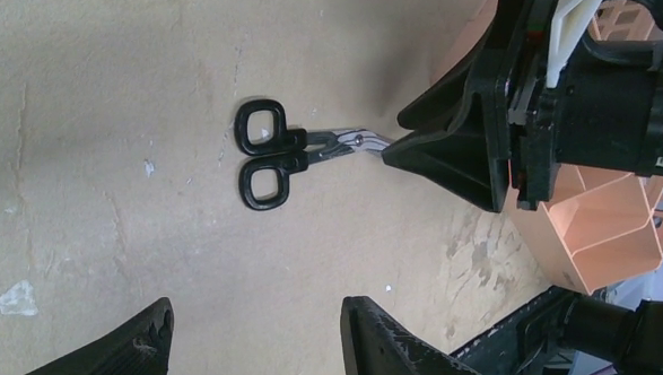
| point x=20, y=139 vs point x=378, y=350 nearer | point x=378, y=350 |
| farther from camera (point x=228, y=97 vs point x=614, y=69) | point x=228, y=97 |
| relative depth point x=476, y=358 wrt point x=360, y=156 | 0.14 m |
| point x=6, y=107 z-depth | 0.19 m |
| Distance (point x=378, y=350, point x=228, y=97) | 0.19 m |
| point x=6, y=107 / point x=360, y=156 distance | 0.21 m |
